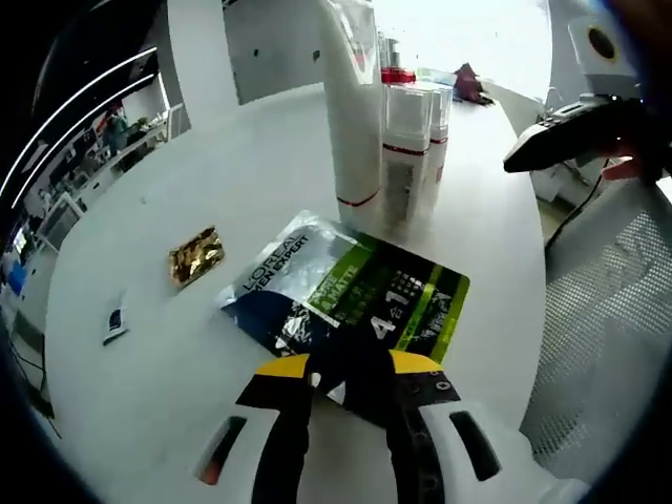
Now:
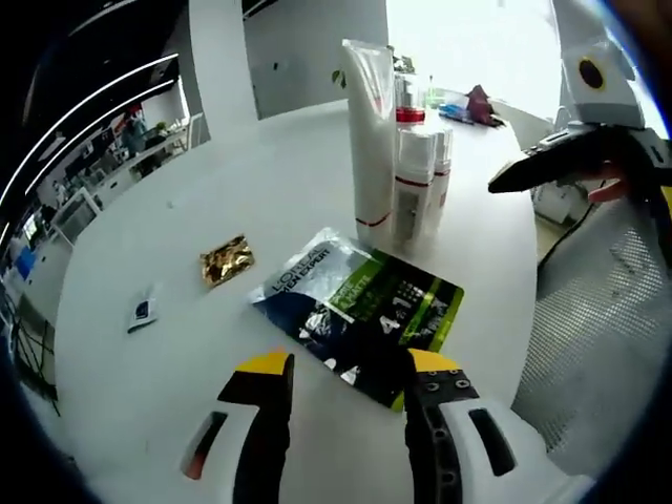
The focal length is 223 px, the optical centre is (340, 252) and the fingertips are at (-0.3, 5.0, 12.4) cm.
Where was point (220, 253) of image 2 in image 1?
[189, 249]
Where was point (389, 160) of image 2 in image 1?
[374, 126]
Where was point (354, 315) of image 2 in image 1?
[339, 317]
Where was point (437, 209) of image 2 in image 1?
[433, 185]
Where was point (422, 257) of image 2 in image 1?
[417, 241]
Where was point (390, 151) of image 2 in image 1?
[375, 116]
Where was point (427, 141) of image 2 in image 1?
[422, 100]
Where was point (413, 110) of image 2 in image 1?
[400, 70]
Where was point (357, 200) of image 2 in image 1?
[338, 175]
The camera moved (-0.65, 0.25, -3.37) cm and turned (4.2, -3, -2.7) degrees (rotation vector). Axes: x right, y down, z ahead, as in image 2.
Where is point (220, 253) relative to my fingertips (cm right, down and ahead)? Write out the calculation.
Same point in image 1: (189, 249)
Lens distortion: too large to triangulate
Depth by eye ≈ 23.7 cm
Right of the camera ≈ -14.3 cm
Down from the camera ≈ 0.2 cm
Offset = (right, down, depth) - fingertips = (-14.3, 0.2, 23.7) - (-0.3, 5.0, 12.4) = (-14.0, -4.8, 11.3) cm
Between the fingers? no
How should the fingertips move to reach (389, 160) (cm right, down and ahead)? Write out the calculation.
Same point in image 1: (374, 126)
Lens distortion: too large to triangulate
Depth by eye ≈ 16.1 cm
Right of the camera ≈ 3.8 cm
Down from the camera ≈ -7.2 cm
Offset = (right, down, depth) - fingertips = (3.8, -7.2, 16.1) - (-0.3, 5.0, 12.4) = (4.1, -12.2, 3.7) cm
Between the fingers? no
